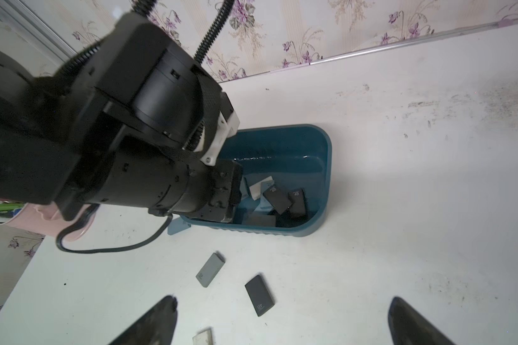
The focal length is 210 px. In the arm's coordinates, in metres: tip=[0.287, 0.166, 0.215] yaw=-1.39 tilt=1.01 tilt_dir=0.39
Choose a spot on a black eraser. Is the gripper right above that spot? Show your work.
Black eraser: at (296, 195)
Going straight down, the gripper lands at: (331, 315)
Gap right in the picture ≈ -0.037 m
Gap up in the picture ≈ 0.159 m
Picture right, in the arm's axes = (cos(yaw), sin(yaw)) = (cos(-1.39), sin(-1.39)) = (0.180, -0.984)
Picture up, in the arm's axes = (-sin(yaw), cos(yaw)) = (0.984, 0.180)
Move = gap right × picture right + gap up × picture up = -0.037 × (0.180, -0.984) + 0.159 × (0.984, 0.180) = (0.150, 0.065) m
Goal = tip + move = (0.287, 0.166) + (0.150, 0.065) = (0.437, 0.231) m
Distance to move = √(0.150² + 0.065²) = 0.163 m
Lined up (within 0.02 m)? 0.163 ≥ 0.02, so no
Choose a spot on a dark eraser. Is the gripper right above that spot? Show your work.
Dark eraser: at (258, 292)
Going straight down, the gripper lands at: (331, 315)
Gap right in the picture ≈ -0.099 m
Gap up in the picture ≈ 0.026 m
Picture right, in the arm's axes = (cos(yaw), sin(yaw)) = (cos(-1.39), sin(-1.39)) = (0.180, -0.984)
Picture up, in the arm's axes = (-sin(yaw), cos(yaw)) = (0.984, 0.180)
Move = gap right × picture right + gap up × picture up = -0.099 × (0.180, -0.984) + 0.026 × (0.984, 0.180) = (0.008, 0.102) m
Goal = tip + move = (0.287, 0.166) + (0.008, 0.102) = (0.295, 0.268) m
Distance to move = √(0.008² + 0.102²) = 0.102 m
Lined up (within 0.02 m)? 0.102 ≥ 0.02, so no
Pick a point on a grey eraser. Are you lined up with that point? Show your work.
Grey eraser: at (214, 264)
Going straight down, the gripper lands at: (331, 315)
Gap right in the picture ≈ -0.178 m
Gap up in the picture ≈ 0.066 m
Picture right, in the arm's axes = (cos(yaw), sin(yaw)) = (cos(-1.39), sin(-1.39)) = (0.180, -0.984)
Picture up, in the arm's axes = (-sin(yaw), cos(yaw)) = (0.984, 0.180)
Move = gap right × picture right + gap up × picture up = -0.178 × (0.180, -0.984) + 0.066 × (0.984, 0.180) = (0.033, 0.187) m
Goal = tip + move = (0.287, 0.166) + (0.033, 0.187) = (0.320, 0.353) m
Distance to move = √(0.033² + 0.187²) = 0.190 m
Lined up (within 0.02 m)? 0.190 ≥ 0.02, so no
